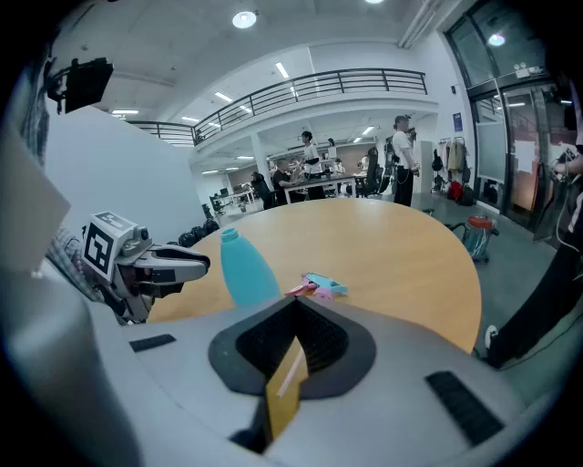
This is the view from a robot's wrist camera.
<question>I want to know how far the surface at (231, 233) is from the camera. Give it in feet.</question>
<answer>0.5</answer>
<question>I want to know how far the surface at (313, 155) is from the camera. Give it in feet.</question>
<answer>6.8</answer>
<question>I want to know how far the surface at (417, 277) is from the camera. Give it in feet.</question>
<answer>0.6</answer>
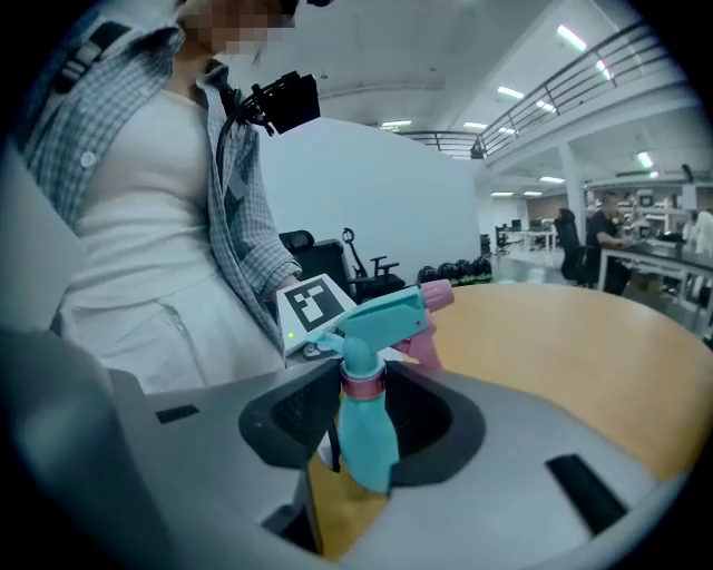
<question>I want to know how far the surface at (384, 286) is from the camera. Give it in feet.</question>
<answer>6.9</answer>
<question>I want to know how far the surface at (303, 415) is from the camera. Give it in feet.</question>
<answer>0.2</answer>
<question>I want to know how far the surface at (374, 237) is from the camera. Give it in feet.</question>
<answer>8.4</answer>
